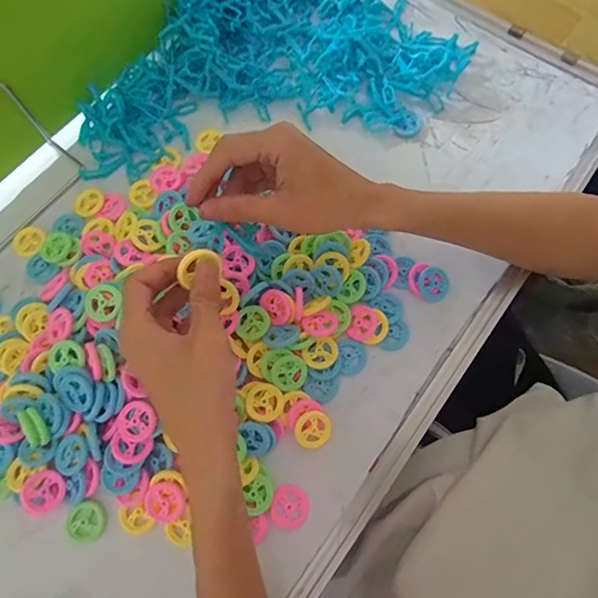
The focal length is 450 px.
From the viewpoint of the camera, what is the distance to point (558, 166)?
0.438 m

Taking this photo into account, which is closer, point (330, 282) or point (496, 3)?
point (330, 282)

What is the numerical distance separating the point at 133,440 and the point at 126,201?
0.223 meters

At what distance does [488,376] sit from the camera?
2.041 feet

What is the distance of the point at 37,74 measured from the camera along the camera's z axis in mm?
434

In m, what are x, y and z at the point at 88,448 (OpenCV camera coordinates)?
(-0.160, 0.113, 0.345)

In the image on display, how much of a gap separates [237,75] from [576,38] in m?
1.127

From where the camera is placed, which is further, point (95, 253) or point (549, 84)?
point (549, 84)

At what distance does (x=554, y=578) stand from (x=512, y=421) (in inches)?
4.70

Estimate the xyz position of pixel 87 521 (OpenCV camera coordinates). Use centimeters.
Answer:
(-16.0, 16.9, 34.4)

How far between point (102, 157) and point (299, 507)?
1.208 feet

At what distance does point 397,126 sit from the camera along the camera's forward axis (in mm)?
452

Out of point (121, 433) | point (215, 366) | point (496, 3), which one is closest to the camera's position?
point (215, 366)

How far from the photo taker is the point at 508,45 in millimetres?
483

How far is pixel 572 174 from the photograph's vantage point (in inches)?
16.99

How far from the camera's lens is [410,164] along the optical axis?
443mm

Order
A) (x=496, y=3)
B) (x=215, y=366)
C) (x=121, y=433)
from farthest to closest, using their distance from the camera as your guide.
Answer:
(x=496, y=3) > (x=121, y=433) > (x=215, y=366)

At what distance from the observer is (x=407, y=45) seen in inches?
18.55

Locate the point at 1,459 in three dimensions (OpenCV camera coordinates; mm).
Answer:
(-230, 124, 350)

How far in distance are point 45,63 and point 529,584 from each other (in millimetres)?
588

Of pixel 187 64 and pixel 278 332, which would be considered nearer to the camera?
pixel 278 332

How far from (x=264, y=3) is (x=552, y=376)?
20.27 inches

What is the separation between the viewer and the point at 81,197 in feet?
1.417
